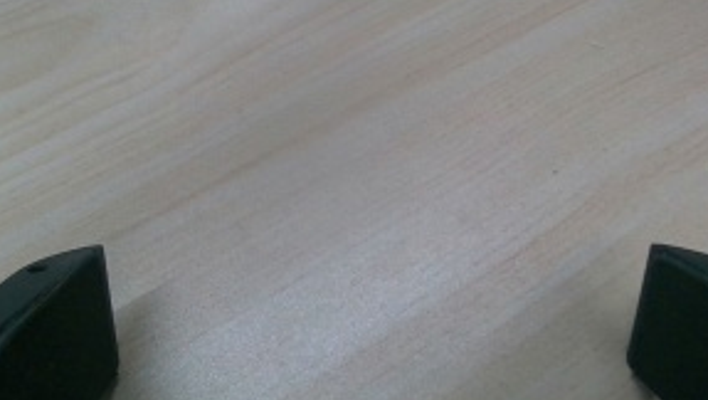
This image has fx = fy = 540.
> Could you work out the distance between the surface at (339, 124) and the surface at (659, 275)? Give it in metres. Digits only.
0.072
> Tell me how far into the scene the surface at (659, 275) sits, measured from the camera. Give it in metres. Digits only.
0.083
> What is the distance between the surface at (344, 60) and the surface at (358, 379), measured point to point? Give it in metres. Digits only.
0.077
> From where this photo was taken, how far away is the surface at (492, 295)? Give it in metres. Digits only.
0.108
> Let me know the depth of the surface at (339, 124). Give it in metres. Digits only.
0.126
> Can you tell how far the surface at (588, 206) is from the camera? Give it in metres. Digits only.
0.119
